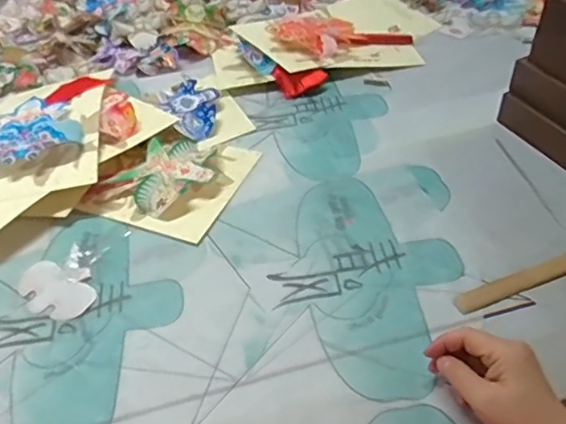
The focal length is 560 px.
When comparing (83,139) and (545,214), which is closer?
(545,214)

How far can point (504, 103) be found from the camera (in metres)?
0.746

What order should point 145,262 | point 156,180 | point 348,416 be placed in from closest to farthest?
point 348,416
point 145,262
point 156,180

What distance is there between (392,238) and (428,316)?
10.1 centimetres

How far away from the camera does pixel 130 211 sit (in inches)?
26.54

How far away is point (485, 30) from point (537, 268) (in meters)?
0.512

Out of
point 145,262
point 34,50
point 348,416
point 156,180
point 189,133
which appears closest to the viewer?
point 348,416

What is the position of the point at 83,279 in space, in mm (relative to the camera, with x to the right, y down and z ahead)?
(-218, 73, 610)

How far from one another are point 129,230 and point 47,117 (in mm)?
193

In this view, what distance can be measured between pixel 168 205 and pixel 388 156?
11.05 inches

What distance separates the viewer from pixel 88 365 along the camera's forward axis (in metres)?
0.535

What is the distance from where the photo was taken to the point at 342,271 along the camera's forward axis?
59.0 cm

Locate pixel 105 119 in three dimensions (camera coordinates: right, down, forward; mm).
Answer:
(-239, -125, 751)

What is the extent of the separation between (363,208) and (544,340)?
233mm

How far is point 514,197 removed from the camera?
2.103ft

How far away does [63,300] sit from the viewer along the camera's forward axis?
23.29 inches

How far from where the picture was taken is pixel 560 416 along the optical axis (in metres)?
0.423

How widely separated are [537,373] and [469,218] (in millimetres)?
227

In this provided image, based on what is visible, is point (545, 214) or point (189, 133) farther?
point (189, 133)

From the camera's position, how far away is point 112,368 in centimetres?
53.1

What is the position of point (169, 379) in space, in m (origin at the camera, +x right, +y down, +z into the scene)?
(-0.105, 0.155, 0.516)

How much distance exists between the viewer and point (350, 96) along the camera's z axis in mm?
821

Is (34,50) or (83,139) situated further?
(34,50)
